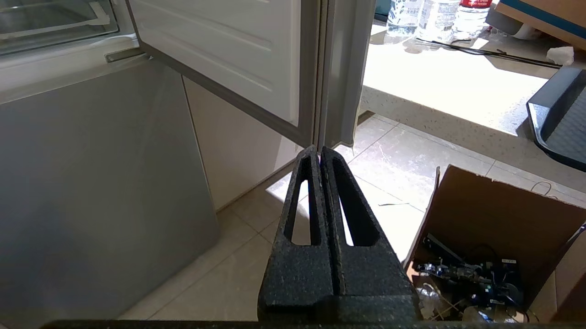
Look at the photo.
The point at 384,27 closer than the point at 279,193? Yes or no?
Yes.
Range to the point at 358,149?
1.64 meters.
What's the spatial distance between the point at 384,27 and the point at 358,149?
0.99 meters.
